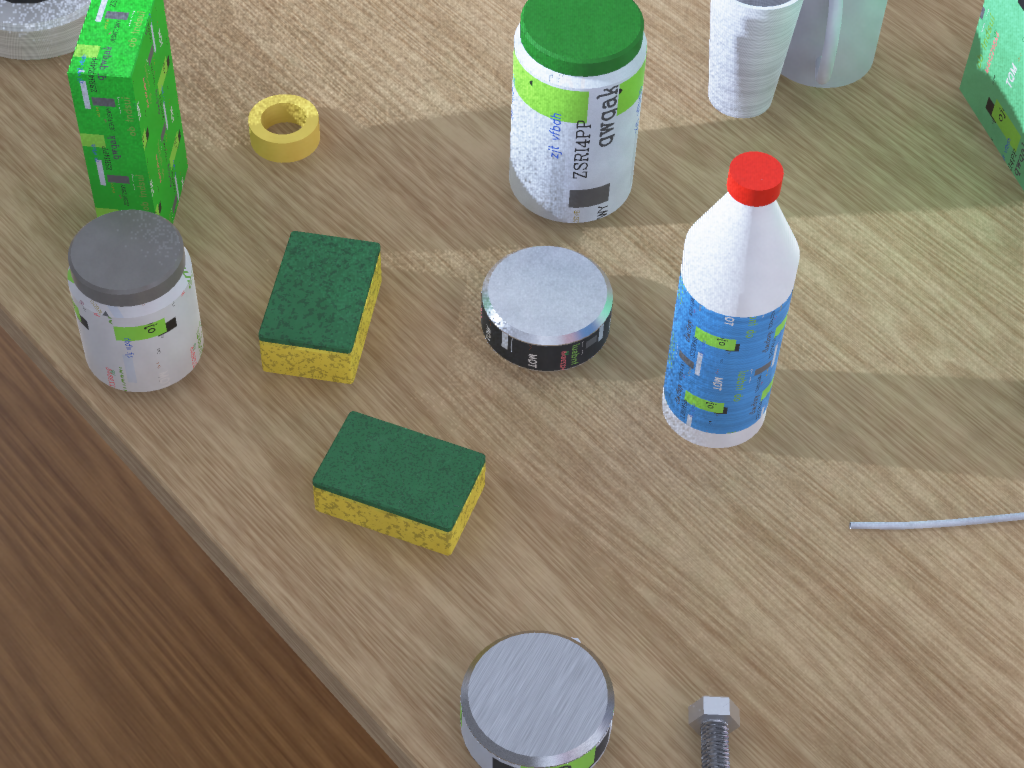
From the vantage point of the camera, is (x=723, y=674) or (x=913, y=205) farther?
(x=913, y=205)

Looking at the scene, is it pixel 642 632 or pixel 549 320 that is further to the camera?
pixel 549 320

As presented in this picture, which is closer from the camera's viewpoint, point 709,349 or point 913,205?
point 709,349

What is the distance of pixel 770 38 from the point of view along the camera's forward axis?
4.317 ft

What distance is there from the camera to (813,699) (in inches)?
42.95

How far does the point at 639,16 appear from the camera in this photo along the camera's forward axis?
1223 millimetres

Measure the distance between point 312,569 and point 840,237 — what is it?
44.2 centimetres

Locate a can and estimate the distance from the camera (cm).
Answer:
[546, 308], 122.1 cm

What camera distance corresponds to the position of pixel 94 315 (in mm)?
1154

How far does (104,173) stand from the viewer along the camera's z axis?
1220 mm

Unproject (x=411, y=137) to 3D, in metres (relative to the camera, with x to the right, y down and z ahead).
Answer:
(-0.072, -0.176, 1.362)

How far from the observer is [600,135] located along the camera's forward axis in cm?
124.5

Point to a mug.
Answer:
(834, 42)

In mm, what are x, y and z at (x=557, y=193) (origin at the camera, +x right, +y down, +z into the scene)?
(31, -128, 1286)

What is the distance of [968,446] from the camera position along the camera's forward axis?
1206 mm

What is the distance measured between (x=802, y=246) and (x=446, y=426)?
0.288 meters

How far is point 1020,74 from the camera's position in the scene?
131.4cm

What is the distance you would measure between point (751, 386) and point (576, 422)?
0.119 meters

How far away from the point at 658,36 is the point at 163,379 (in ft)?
1.573
